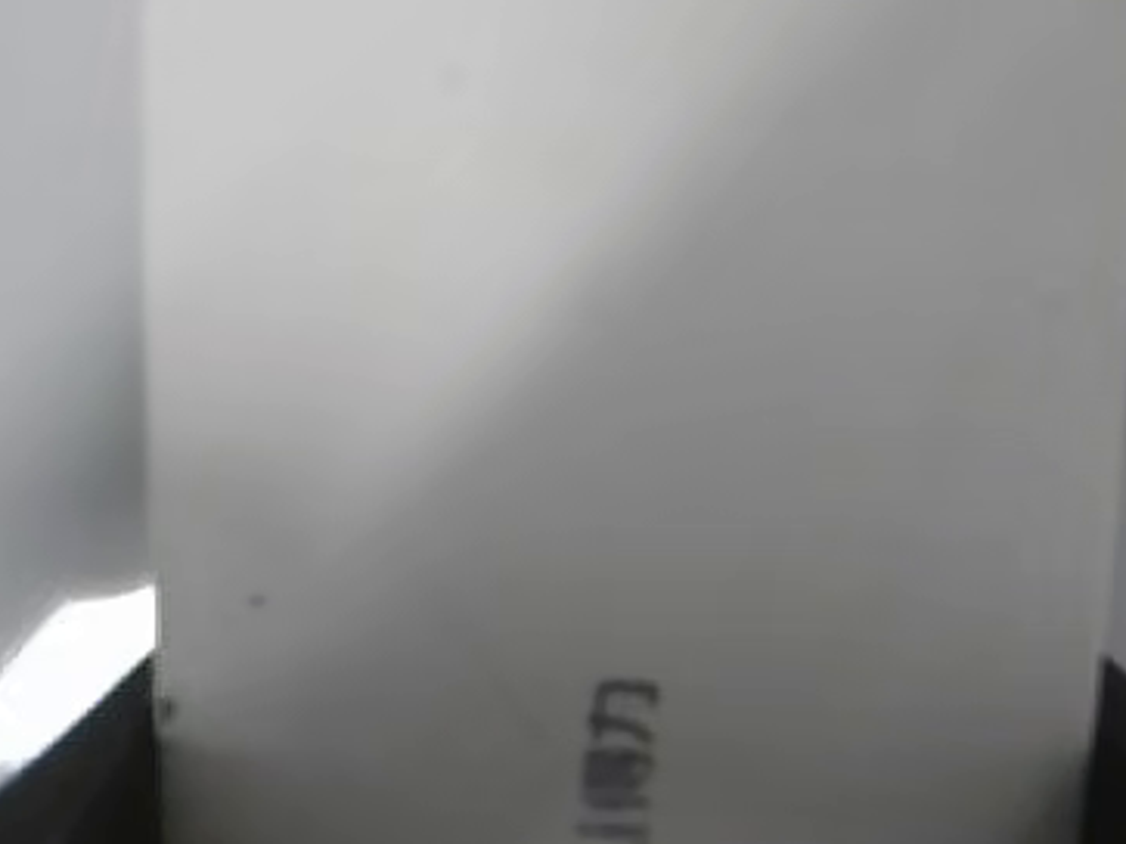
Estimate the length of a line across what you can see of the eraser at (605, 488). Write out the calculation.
Real span: about 5.9 cm
Opposite edges: (150, 488), (1118, 488)
Span in the image = 1118 - 150 = 968 px
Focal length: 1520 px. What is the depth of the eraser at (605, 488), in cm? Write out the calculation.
Distance from the camera = focal length * real span / span in the image = 1520 * 5.9 / 968 = 9.3 cm
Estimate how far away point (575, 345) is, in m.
0.092
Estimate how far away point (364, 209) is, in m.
0.090
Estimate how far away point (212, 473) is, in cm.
9.3
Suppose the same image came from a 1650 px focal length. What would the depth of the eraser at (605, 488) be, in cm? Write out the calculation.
Distance from the camera = focal length * real span / span in the image = 1650 * 5.9 / 968 = 10.1 cm
